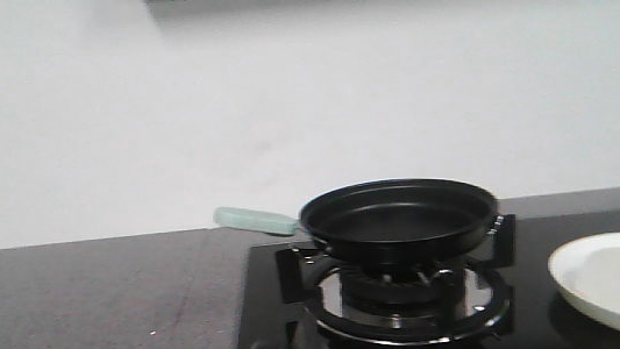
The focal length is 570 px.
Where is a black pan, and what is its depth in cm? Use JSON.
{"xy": [403, 221], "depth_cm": 53.7}
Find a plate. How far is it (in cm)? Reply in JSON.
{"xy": [612, 273], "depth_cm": 46.8}
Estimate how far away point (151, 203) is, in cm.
75.8
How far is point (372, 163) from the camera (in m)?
0.746
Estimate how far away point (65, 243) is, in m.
0.768
